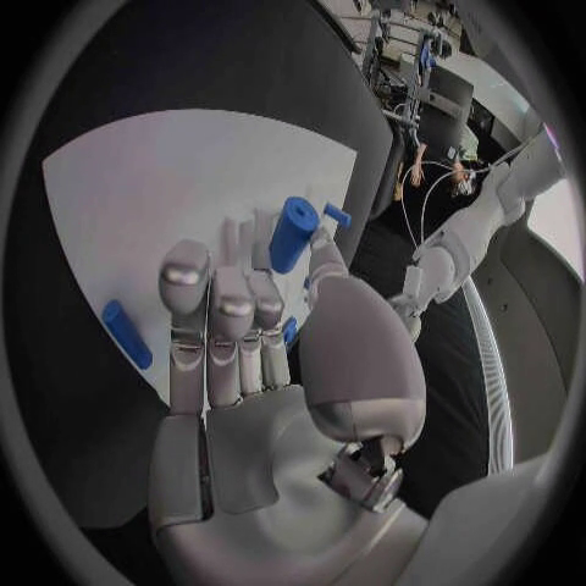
<question>Which one is closer to the lens, pixel (213, 170) or pixel (171, 169), in this image?
A: pixel (171, 169)
B: pixel (213, 170)</question>
<answer>A</answer>
<question>How far apart, point to point, are pixel (225, 167) and pixel (213, 170) (mm)?</question>
<answer>11 mm.</answer>
<question>Who is nearer to the camera, pixel (386, 256) or pixel (194, 164)?
A: pixel (194, 164)
B: pixel (386, 256)</question>
<answer>A</answer>
<question>For this image, is the camera closer to pixel (144, 311) or not, when compared with pixel (371, 275)?
A: Yes
B: No</question>
<answer>A</answer>
<question>Distance of pixel (225, 167) from camera < 160 mm?
A: Yes
B: No</question>
<answer>A</answer>
